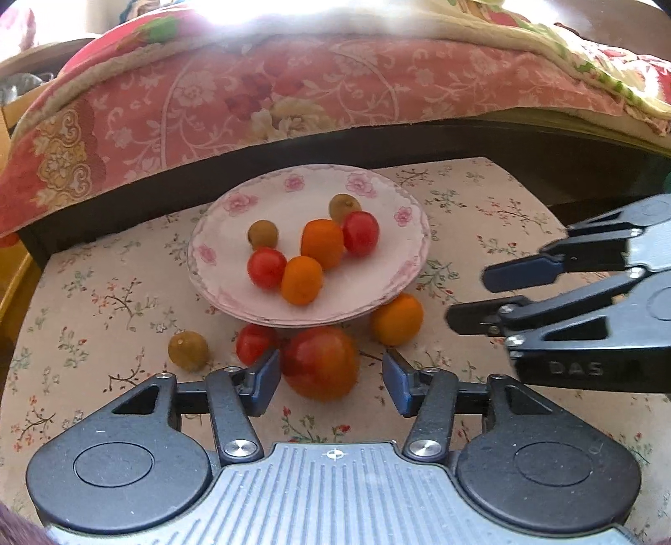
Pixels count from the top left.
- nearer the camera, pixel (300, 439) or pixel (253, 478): pixel (253, 478)
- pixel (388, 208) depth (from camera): 25.8 centimeters
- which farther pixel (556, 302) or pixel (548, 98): pixel (548, 98)
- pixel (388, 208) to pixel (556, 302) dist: 17.7 centimeters
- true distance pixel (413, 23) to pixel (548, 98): 23.2 centimeters
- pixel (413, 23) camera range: 24.6 centimeters
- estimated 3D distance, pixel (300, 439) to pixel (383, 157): 29.6 centimeters
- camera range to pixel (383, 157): 33.1 centimeters
